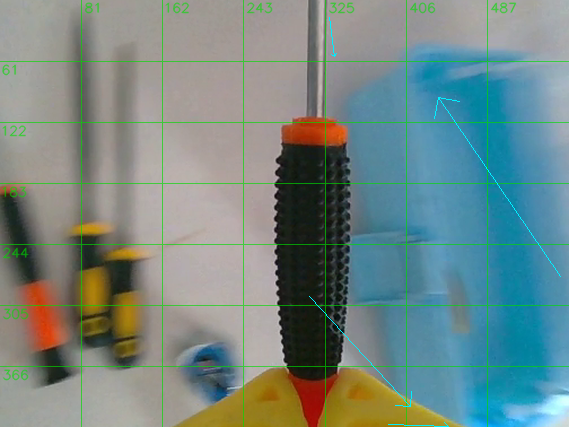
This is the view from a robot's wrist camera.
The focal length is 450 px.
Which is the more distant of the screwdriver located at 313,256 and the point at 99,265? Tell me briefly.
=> The point at 99,265 lies farther out.
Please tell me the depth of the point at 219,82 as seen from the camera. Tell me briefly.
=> Roughly 27.8 centimetres from the viewpoint.
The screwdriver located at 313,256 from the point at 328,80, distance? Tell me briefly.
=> 26.4 centimetres or so.
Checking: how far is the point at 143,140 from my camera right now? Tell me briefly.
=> Maybe 25.2 centimetres.
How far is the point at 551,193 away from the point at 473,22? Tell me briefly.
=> About 18.6 centimetres apart.
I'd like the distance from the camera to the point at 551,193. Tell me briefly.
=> 32.6 centimetres, roughly.
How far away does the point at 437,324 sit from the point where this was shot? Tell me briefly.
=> It's 26.1 centimetres away.
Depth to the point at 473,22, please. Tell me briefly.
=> Roughly 41.1 centimetres from the viewpoint.
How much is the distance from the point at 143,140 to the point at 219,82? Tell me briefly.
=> Somewhere around 6.2 centimetres.
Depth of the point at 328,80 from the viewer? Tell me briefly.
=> 32.0 centimetres, roughly.
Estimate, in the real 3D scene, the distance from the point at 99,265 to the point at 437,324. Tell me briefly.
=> That's roughly 19.2 centimetres.
